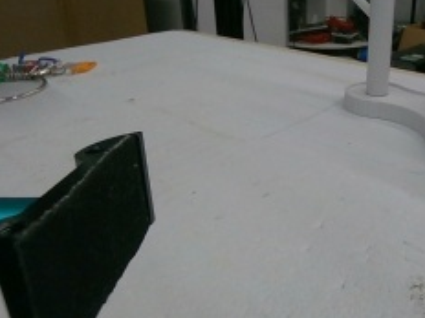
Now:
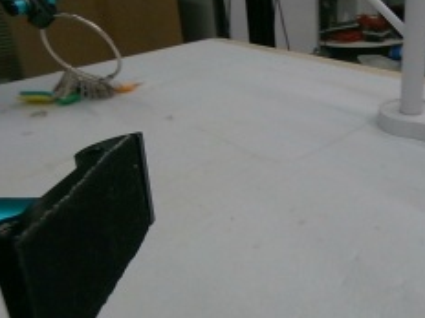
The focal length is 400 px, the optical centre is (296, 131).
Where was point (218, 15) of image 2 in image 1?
[186, 12]
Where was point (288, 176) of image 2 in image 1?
[253, 153]
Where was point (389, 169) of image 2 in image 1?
[355, 145]
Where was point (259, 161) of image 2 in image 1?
[223, 140]
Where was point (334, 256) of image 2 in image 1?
[298, 225]
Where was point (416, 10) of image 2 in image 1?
out of view
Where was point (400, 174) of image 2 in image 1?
[366, 150]
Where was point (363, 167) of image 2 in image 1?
[329, 144]
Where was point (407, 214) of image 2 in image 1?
[373, 186]
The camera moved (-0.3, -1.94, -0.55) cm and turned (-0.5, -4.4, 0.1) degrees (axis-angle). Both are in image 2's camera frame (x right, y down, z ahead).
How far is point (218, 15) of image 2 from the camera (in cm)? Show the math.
In image 1: (186, 12)
Lens distortion: small
With the camera's turn undone = (186, 12) rotated by (0.5, 4.4, -0.1) degrees = (218, 11)
Parallax in y = 11 - 15 = -4 px, too small to triangulate
Depth ≈ 146.8 cm
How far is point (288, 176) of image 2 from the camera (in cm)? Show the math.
In image 1: (253, 153)
Lens distortion: small
With the camera's turn undone = (253, 153) rotated by (0.5, 4.4, -0.1) degrees = (284, 149)
Parallax in y = 149 - 176 = -27 px
Pixels from centre = 149 - 131 = 18 px
Depth = (focal length * move down - pixels from centre * move ahead) / parallax = (400 * (-1.94) - 18 * (-0.55)) / (-27) = (-776 - (-9.9)) / (-27) = -766.1 / (-27) = 28.4 cm
